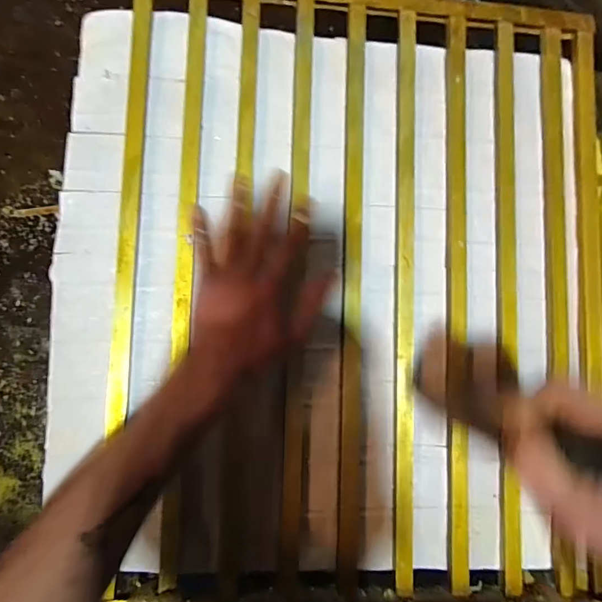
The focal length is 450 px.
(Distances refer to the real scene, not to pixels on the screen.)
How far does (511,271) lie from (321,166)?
209 millimetres

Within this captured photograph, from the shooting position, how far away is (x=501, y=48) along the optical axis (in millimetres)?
471

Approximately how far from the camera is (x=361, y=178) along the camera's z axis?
433mm

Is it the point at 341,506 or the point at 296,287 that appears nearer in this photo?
the point at 296,287

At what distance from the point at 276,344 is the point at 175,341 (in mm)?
97

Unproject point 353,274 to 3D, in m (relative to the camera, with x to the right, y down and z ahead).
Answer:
(0.047, -0.024, 0.421)

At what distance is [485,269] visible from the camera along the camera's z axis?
456 mm

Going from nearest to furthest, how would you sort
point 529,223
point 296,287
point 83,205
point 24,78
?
point 296,287
point 83,205
point 529,223
point 24,78

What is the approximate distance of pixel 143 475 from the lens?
0.926 feet

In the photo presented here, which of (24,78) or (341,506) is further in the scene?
(24,78)

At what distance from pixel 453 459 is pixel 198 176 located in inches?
13.93

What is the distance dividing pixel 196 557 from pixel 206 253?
0.263m

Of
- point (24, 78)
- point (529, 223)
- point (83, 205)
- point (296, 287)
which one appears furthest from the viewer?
point (24, 78)

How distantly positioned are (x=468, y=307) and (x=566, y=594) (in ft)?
0.897

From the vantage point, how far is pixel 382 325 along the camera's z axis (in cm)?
43.2

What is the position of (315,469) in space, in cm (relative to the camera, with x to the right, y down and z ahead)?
(1.2, 15.3, 40.5)

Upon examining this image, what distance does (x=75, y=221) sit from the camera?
395mm

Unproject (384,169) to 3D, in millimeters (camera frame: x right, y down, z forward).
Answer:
(81, -129, 448)

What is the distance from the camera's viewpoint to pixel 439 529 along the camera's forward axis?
421mm

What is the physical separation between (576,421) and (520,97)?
38.3 centimetres

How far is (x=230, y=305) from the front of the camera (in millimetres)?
344

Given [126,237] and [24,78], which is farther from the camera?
[24,78]

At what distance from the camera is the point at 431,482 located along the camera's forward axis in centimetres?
42.4
